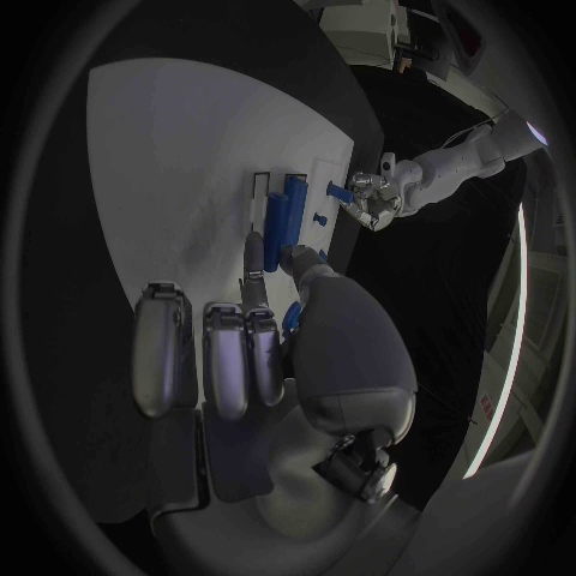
Estimate the distance between the camera and the surface at <244, 135>. [mm] Reply in plain English. The distance between the lens and the surface at <244, 135> is 106 mm.
Estimate the distance between the camera and the surface at <364, 178>. [mm] Reply in plain English. The distance between the lens and the surface at <364, 178> is 254 mm.
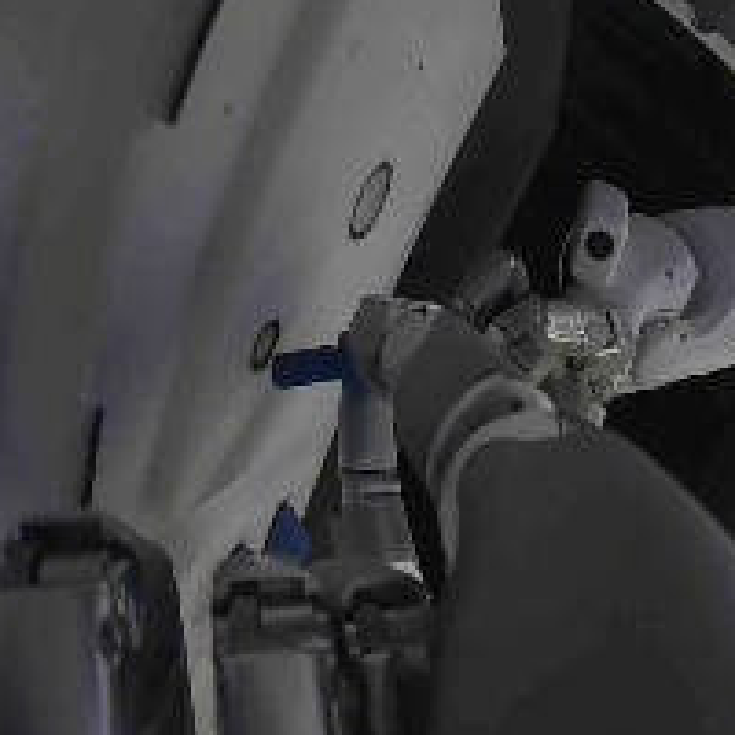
Estimate the distance between the camera and the surface at <174, 226>. [mm] Reply in plain English. The distance between the lens and the surface at <174, 226> is 92 mm.
Estimate the distance between the camera and the surface at <233, 281>. [mm] Reply in plain English. The distance between the lens and the surface at <233, 281> is 108 mm.
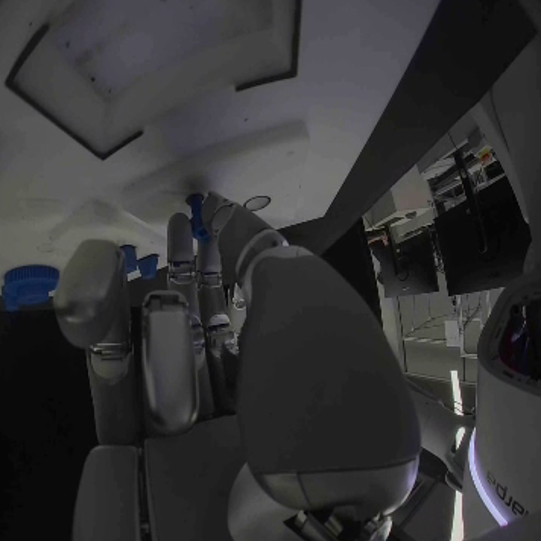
Estimate the distance between the camera and the surface at <321, 201>. [mm] Reply in plain English. The distance between the lens and the surface at <321, 201> is 204 mm.
Estimate the distance between the camera and the surface at <423, 192>. [mm] Reply in plain English. The distance between the lens and the surface at <423, 192> is 1201 mm.
